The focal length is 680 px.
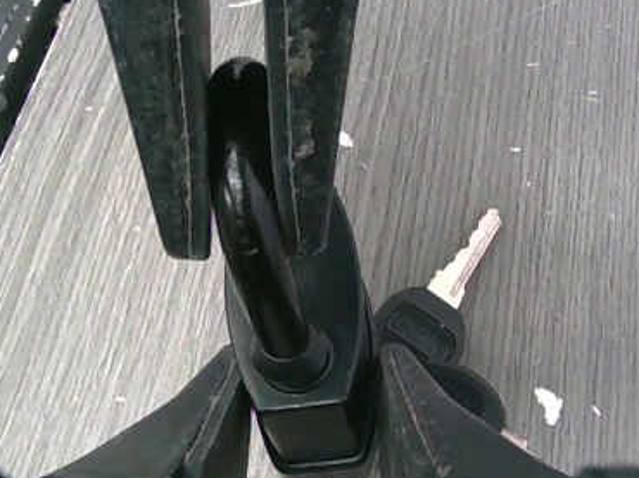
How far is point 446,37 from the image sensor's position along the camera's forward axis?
0.24 metres

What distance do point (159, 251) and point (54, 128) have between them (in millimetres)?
64

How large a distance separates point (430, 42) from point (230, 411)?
178 millimetres

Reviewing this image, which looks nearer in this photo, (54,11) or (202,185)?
(202,185)

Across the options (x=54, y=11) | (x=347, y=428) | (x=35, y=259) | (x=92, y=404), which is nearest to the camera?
(x=347, y=428)

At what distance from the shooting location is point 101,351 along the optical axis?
0.20 m

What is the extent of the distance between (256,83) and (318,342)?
0.05 m

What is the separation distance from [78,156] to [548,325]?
162 mm

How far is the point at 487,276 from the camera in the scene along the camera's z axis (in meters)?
0.20

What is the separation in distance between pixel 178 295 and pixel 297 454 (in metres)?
0.09

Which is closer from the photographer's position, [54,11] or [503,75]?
[503,75]

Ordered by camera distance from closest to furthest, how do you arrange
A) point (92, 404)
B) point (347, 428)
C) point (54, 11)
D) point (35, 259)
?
point (347, 428) < point (92, 404) < point (35, 259) < point (54, 11)

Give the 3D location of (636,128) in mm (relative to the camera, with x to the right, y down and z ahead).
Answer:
(103, -36, 221)

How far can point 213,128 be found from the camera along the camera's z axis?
84 millimetres

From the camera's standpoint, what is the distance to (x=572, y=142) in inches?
8.68

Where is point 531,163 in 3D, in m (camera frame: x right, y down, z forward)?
(0.068, -0.024, 0.219)

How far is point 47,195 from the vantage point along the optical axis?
0.23 metres

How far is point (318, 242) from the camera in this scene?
9.4 cm

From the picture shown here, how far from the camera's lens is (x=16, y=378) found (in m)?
0.20

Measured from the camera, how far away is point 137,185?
0.743 feet

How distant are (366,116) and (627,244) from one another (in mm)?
92

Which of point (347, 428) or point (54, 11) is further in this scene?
point (54, 11)

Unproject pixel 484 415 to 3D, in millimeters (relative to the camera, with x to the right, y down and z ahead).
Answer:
(42, 45, 169)
